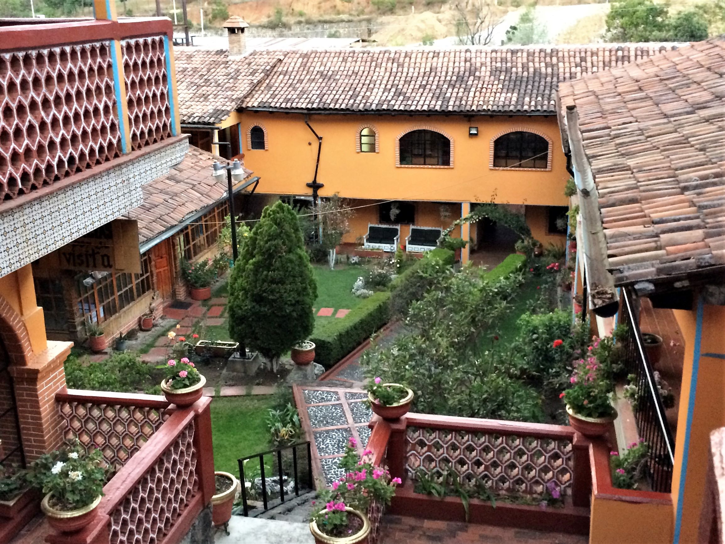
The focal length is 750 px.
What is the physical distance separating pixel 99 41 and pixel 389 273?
1355cm

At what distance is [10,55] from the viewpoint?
4895 millimetres

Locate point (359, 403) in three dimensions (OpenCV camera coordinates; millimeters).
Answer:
(-57, 2162, 12359)

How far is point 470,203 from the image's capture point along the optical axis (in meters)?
21.7

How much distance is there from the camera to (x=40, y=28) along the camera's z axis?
510 centimetres

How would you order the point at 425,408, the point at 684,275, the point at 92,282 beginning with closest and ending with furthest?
the point at 684,275 < the point at 425,408 < the point at 92,282

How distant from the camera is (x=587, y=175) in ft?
22.9

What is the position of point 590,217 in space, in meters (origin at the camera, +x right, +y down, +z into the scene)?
(1.71, -0.40, 5.60)

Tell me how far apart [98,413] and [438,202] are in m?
16.8

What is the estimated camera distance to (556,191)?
2081 cm

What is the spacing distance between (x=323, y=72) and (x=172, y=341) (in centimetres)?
1053

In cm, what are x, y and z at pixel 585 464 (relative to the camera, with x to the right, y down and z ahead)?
(181, 156, 607)

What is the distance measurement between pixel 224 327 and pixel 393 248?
23.6 feet

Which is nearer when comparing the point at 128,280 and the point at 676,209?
the point at 676,209

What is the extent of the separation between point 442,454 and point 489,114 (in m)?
15.0

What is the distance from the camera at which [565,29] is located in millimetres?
49188

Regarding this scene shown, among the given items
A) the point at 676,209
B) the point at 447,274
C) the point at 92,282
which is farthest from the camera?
the point at 92,282

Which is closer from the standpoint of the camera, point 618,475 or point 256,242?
point 618,475

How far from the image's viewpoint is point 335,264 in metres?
21.2

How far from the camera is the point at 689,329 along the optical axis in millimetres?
4328

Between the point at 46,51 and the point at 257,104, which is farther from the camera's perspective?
the point at 257,104

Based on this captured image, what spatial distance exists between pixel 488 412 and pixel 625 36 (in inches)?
1299

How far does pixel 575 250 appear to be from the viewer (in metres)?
16.4
